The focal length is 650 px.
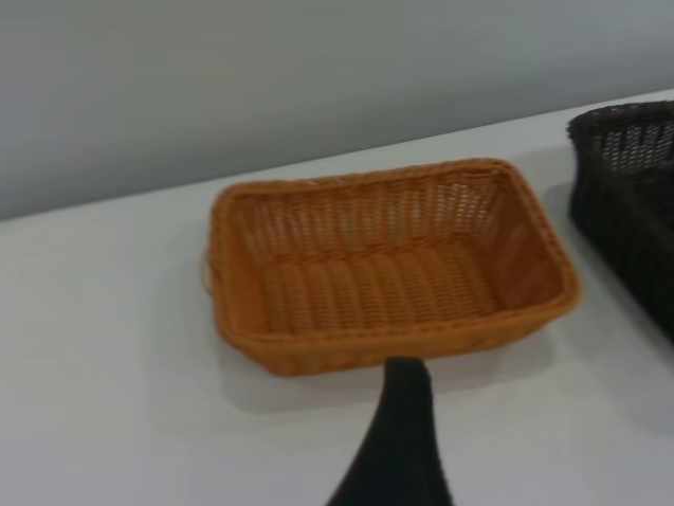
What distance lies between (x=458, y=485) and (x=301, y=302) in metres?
0.217

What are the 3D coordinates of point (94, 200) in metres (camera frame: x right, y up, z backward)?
(-0.296, 0.064, -0.801)

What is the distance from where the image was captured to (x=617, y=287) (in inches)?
24.15

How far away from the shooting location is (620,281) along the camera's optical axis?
617mm

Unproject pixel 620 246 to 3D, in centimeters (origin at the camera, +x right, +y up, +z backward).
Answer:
(26.1, 0.6, -60.0)

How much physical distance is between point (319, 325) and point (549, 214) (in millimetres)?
284

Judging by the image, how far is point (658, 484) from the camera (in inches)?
19.53

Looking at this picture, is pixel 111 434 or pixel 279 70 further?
pixel 279 70

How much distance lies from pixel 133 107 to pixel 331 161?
23.1cm

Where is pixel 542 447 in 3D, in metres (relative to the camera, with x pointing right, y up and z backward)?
(0.164, -0.156, -0.518)

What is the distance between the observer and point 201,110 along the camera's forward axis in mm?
761

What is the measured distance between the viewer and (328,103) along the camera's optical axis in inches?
31.35

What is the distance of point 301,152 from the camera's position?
0.837m

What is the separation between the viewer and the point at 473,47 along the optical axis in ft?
2.594

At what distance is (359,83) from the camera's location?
78.6 centimetres

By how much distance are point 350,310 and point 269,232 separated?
11.8cm

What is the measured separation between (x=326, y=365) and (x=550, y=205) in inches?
12.70

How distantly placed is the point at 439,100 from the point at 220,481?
539 millimetres

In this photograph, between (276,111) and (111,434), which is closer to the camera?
(111,434)

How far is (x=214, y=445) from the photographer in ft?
1.738
